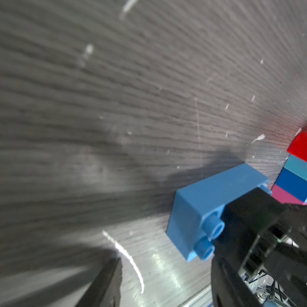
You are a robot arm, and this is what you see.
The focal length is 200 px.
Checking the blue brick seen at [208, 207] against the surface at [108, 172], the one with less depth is the surface at [108, 172].
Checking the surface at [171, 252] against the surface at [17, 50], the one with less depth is the surface at [17, 50].
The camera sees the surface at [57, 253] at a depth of 7.3 cm.
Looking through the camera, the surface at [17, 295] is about 7.1 cm away.
